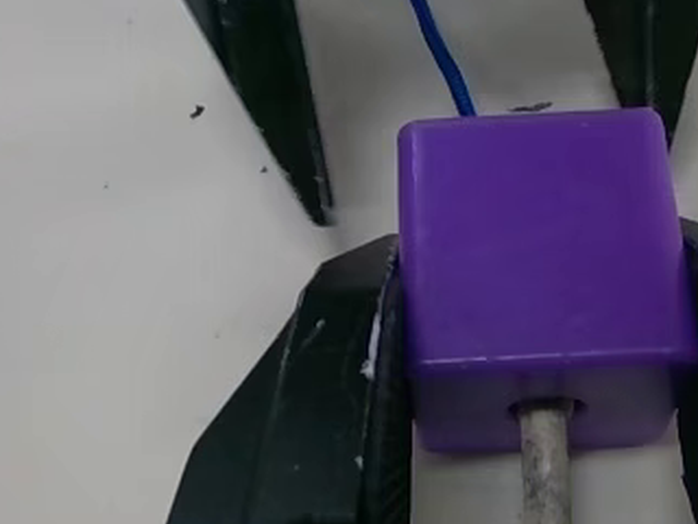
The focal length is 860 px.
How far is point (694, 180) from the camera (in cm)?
11.1
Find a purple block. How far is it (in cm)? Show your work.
Location: (542, 247)
Edges: (536, 116), (555, 397)
Apparent size = sqrt((555 - 536)**2 + (397 - 116)**2) = 282 px
Actual size ~ 2.8 cm
Distance = focal length * actual size / apparent size = 860 * 2.8 / 282 = 8.5 cm
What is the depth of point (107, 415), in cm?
10.0
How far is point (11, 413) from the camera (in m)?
0.10
